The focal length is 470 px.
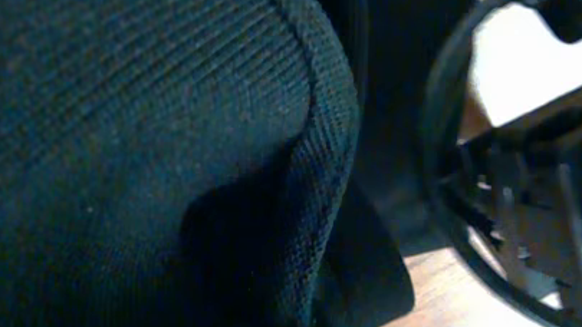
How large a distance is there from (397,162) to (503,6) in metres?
0.098

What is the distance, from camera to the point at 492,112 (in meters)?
0.249

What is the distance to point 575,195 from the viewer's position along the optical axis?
0.133 meters

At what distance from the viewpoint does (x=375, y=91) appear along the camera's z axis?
0.748 ft

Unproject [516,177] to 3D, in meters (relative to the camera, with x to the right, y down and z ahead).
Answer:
(0.071, 0.004, 0.148)

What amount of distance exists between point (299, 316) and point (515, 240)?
107 mm

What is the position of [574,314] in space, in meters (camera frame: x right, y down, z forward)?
(0.087, 0.047, 0.144)

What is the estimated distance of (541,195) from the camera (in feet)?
0.464

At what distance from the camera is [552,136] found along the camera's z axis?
140 mm

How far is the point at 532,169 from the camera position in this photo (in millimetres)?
141

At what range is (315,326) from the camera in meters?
0.079

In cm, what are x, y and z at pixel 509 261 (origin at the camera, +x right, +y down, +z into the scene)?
(7.6, 3.4, 16.3)

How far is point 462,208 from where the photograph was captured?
0.181 m

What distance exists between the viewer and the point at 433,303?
27.4 cm
